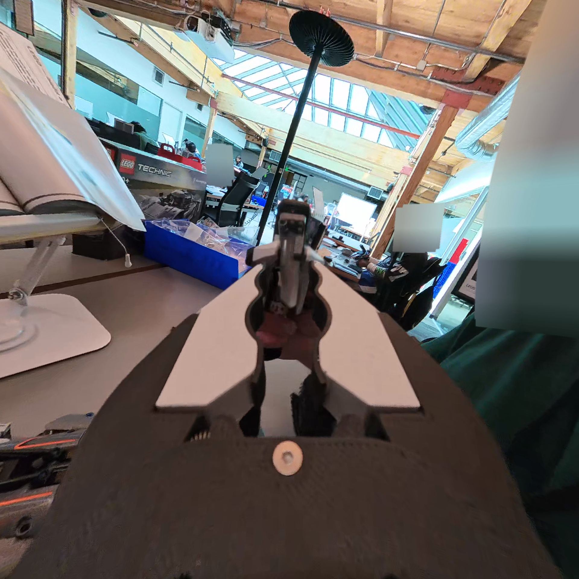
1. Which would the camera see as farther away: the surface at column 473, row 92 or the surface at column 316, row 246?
the surface at column 473, row 92
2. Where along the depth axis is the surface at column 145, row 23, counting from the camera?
~4.38 metres
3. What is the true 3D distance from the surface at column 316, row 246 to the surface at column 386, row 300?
~0.76 metres
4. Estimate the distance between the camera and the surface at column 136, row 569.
~0.04 metres
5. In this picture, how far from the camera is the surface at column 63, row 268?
~0.51 metres
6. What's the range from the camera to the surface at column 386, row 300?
~2.09 metres
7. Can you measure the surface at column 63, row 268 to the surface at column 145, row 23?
~6.48 metres
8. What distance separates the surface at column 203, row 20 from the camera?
~3.43 metres
